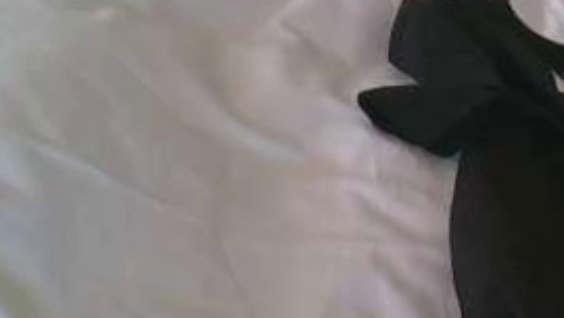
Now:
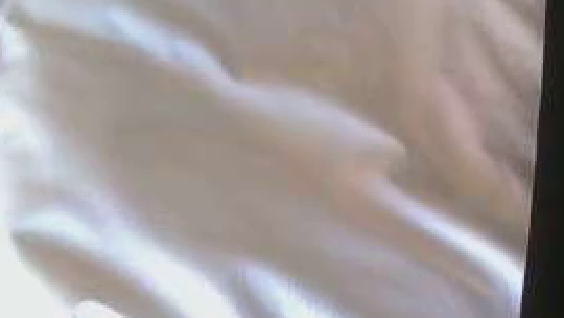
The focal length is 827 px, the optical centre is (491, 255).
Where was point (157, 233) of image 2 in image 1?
out of view
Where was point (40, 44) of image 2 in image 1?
out of view
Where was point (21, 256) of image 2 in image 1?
out of view
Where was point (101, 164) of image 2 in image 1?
out of view
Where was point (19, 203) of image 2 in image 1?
out of view
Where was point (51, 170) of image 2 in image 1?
out of view
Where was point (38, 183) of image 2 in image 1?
out of view
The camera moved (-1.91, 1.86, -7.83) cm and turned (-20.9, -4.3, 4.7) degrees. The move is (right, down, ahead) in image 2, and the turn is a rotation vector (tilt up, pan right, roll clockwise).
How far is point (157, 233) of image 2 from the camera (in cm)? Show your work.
In image 1: out of view, so can't triangulate
Depth by eye ≈ 28.3 cm
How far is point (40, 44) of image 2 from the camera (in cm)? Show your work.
In image 1: out of view, so can't triangulate
Depth by eye ≈ 31.7 cm
